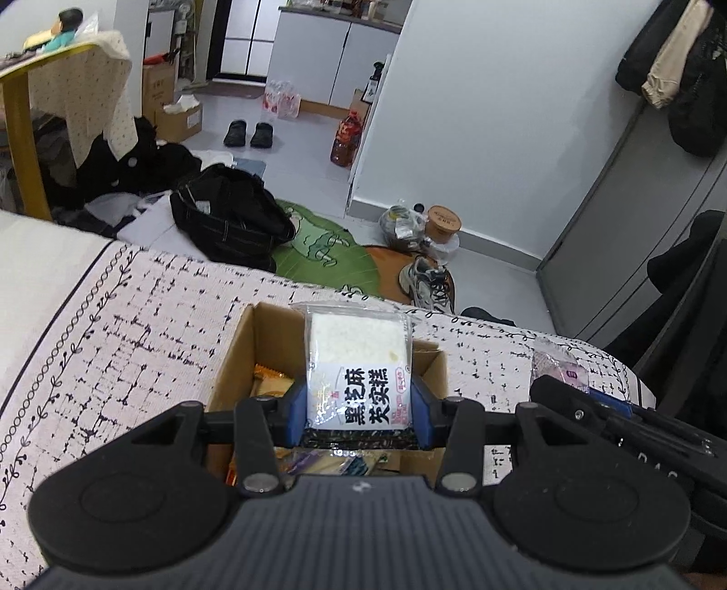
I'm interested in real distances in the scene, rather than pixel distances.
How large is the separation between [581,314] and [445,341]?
1.03m

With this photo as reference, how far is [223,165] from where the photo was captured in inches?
36.12

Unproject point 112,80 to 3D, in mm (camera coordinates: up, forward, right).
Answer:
(523, 494, -580)

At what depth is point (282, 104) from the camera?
1856 mm

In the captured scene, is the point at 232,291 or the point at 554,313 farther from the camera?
the point at 554,313

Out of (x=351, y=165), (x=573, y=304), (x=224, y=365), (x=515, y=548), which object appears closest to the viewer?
(x=515, y=548)

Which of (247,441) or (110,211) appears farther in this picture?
(110,211)

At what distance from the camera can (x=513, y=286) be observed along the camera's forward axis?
52.50 inches

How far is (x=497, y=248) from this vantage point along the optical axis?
4.527 feet

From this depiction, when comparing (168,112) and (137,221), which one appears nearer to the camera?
(137,221)

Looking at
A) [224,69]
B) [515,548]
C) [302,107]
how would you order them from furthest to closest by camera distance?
[224,69]
[302,107]
[515,548]

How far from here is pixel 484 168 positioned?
1148mm

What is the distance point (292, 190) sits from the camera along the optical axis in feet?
4.44

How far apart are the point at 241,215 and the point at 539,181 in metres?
1.10

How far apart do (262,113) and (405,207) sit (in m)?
1.38

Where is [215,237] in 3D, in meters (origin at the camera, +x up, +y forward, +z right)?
(0.178, 0.832, -0.385)

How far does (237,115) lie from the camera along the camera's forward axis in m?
1.80

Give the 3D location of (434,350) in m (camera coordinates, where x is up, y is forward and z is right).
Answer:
(-0.036, 0.260, 0.058)

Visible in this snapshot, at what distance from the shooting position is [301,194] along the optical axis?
4.425 feet

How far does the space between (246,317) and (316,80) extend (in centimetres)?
226.6

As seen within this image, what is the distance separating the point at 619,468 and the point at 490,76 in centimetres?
122.5

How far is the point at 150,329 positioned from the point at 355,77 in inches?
86.58

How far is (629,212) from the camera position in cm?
89.9
